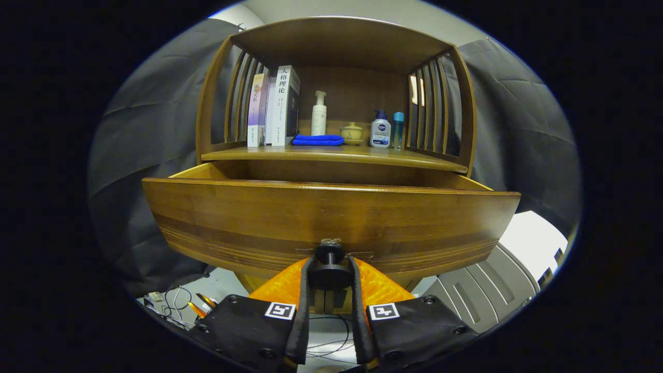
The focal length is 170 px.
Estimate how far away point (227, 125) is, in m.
0.325
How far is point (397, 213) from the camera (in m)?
0.132
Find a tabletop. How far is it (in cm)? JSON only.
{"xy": [336, 154], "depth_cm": 25.8}
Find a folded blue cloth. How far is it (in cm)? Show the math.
Pixel: (317, 140)
Edges: (292, 140), (344, 140)
Span in pixels = 344 - 292 = 52 px
Actual span: about 13.4 cm
Depth = focal length * actual span / span in pixels = 170 * 13.4 / 52 = 43.8 cm
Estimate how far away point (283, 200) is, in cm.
12.7
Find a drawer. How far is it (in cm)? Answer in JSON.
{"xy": [331, 223], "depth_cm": 13.4}
